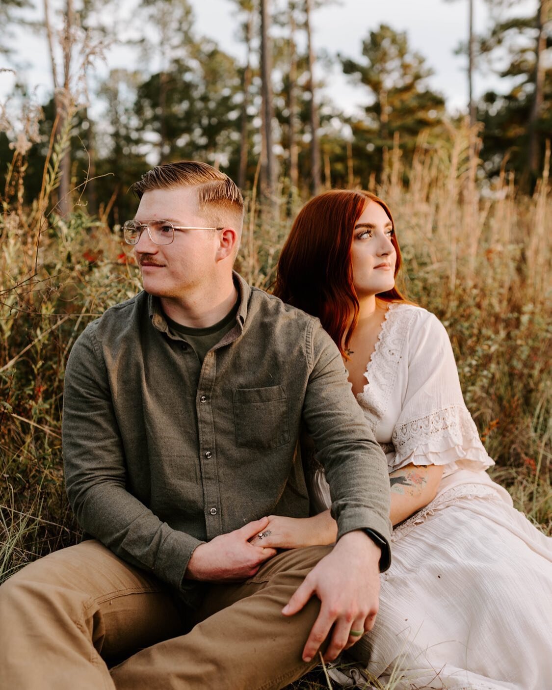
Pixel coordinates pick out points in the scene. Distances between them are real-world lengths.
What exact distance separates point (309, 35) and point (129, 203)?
294 inches

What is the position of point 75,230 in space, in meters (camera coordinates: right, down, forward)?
(-0.89, -0.51, 2.81)

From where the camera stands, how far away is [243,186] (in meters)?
19.6

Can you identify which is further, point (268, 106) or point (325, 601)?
point (268, 106)

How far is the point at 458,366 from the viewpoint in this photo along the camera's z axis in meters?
3.32

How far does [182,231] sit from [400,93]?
21.6m

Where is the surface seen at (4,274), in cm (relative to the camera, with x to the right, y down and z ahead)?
(-115, -30, 269)

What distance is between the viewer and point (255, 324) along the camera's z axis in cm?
199

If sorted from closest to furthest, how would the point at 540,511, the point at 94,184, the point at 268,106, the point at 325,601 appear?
the point at 325,601
the point at 540,511
the point at 268,106
the point at 94,184

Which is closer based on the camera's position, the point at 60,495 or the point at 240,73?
the point at 60,495

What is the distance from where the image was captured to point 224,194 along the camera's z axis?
203cm

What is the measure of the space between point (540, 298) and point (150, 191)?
312 centimetres

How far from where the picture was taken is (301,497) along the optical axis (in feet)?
6.59

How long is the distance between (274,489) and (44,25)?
16830 mm

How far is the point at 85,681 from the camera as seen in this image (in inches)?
52.4

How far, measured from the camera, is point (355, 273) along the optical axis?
7.60ft

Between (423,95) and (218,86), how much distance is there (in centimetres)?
718

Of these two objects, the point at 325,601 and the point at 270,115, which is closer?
the point at 325,601

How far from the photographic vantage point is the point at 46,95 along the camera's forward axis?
2.97 m

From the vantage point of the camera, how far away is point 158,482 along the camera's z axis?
185 centimetres

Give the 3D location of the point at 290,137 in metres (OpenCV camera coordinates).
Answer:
(0.44, -6.36, 19.38)

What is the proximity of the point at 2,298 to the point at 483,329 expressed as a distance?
242 cm

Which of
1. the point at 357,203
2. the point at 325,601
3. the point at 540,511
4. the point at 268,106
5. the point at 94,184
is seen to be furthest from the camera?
the point at 94,184
